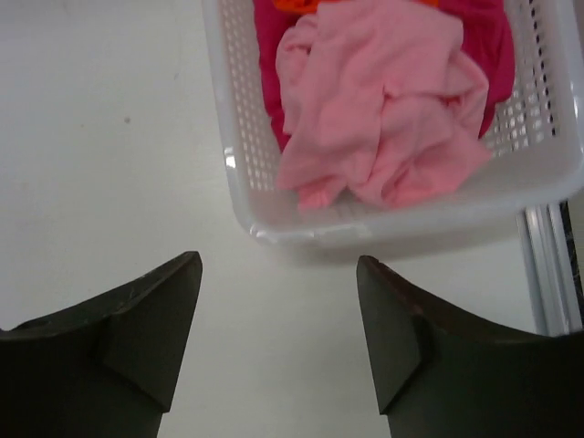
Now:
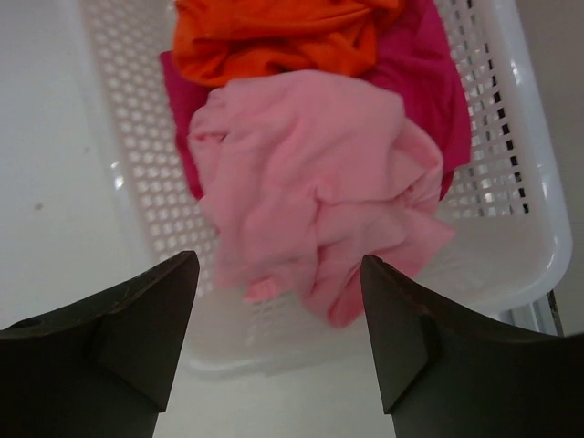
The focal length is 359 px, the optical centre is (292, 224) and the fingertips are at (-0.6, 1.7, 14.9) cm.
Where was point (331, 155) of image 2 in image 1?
[400, 55]
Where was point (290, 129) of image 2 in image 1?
[368, 38]
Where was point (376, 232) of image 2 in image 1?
[431, 122]
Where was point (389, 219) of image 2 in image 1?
[442, 114]
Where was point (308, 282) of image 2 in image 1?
[367, 169]
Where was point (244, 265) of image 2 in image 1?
[311, 156]
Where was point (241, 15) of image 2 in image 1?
out of view
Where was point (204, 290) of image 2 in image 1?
[267, 188]
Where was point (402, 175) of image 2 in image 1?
[455, 83]
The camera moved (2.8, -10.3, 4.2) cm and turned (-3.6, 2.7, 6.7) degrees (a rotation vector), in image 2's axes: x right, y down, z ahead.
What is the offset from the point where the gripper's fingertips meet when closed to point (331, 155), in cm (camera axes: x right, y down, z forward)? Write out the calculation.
Match in image 1: (400, 55)
Lens distortion: small
Corrected for the turn = (400, 55) rotated by (3.6, -2.7, -6.7) degrees = (363, 18)
Disparity in y = 18 - 155 = -137 px
Pixels from centre = 18 - 224 = -206 px
Depth = (focal length × move down - pixels from centre × move ahead) / disparity = (359 × (-10.3) - (-206) × 4.2) / (-137) = (-3697.7 - (-865.2)) / (-137) = -2832.5 / (-137) = 20.7 cm
Right of the camera = (x - centre x) × depth / focal length = (331 - 292) × 20.7 / 359 = 2.2 cm
Down from the camera = (y - centre y) × depth / focal length = (155 - 224) × 20.7 / 359 = -4.0 cm
From the fingertips = (right, down, depth) - fingertips = (2.2, -4.0, 20.7) - (-0.6, 1.7, 14.9) = (2.8, -5.7, 5.8) cm
Would closing now pinch that exact spot? no
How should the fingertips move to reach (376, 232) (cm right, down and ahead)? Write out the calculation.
Match in image 1: (431, 122)
Lens distortion: small
Corrected for the turn = (431, 122) rotated by (3.6, -2.7, -6.7) degrees = (401, 84)
Disparity in y = 84 - 232 = -148 px
Pixels from centre = 84 - 224 = -140 px
Depth = (focal length × move down - pixels from centre × move ahead) / disparity = (359 × (-10.3) - (-140) × 4.2) / (-148) = (-3697.7 - (-588)) / (-148) = -3109.7 / (-148) = 21.0 cm
Right of the camera = (x - centre x) × depth / focal length = (376 - 292) × 21.0 / 359 = 4.9 cm
Down from the camera = (y - centre y) × depth / focal length = (232 - 224) × 21.0 / 359 = 0.5 cm
From the fingertips = (right, down, depth) - fingertips = (4.9, 0.5, 21.0) - (-0.6, 1.7, 14.9) = (5.5, -1.2, 6.1) cm
Would closing now pinch that exact spot? no
